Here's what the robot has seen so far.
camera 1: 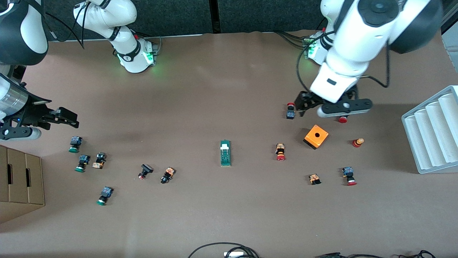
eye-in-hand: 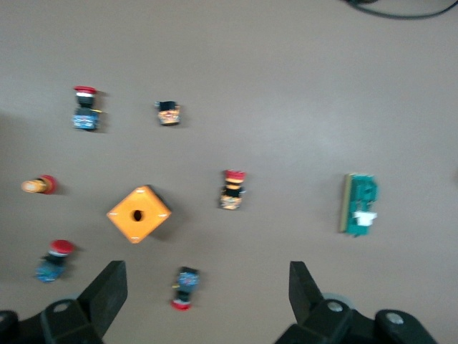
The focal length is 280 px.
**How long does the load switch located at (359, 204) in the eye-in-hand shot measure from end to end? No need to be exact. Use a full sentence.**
The estimated length of the load switch located at (359, 204) in the eye-in-hand shot is 12cm.

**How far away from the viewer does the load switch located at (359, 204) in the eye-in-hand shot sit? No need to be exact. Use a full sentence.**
The distance from the camera to the load switch located at (359, 204) in the eye-in-hand shot is 54cm.

